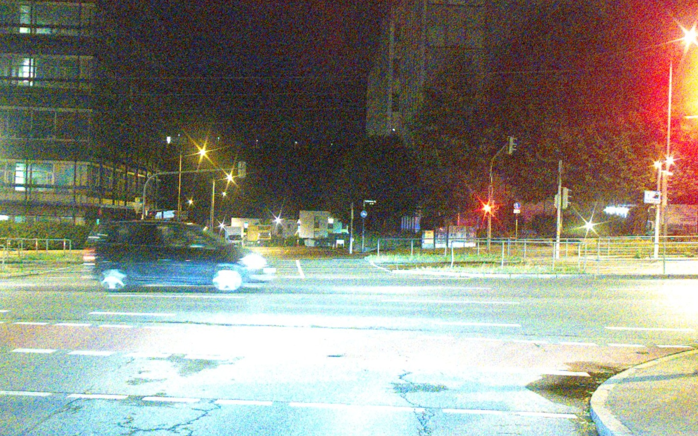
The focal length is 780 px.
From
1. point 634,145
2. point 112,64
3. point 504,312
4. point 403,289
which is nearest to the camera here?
point 504,312

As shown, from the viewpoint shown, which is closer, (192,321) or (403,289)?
(192,321)

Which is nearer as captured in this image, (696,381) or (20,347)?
(696,381)

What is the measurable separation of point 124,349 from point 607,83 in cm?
4786

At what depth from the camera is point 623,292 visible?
19.2 meters

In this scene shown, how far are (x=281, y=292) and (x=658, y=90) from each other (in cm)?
3979

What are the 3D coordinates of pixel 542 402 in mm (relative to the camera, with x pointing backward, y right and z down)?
(-7326, 1825, 1664)

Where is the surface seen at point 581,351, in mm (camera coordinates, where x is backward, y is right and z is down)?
(-10463, 3133, 1718)

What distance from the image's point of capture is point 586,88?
172 feet

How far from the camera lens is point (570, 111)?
189ft

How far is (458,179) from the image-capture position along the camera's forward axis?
5129 centimetres

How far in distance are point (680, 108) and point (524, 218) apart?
635 inches

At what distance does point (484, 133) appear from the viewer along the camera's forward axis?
51950 millimetres

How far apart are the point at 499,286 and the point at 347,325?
29.1 ft

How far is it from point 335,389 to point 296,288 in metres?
12.4

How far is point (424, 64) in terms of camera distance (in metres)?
63.6

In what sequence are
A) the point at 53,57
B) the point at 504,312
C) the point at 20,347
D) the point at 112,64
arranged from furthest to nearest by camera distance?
the point at 112,64 > the point at 53,57 > the point at 504,312 > the point at 20,347

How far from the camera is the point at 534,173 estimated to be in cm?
5463

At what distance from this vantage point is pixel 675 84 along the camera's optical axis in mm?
49875

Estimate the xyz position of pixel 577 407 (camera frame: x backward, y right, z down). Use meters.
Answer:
(-7.16, 2.11, 1.67)

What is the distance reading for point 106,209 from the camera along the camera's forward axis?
6352 centimetres

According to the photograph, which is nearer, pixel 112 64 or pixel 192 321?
pixel 192 321

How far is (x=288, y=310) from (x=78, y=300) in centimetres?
467
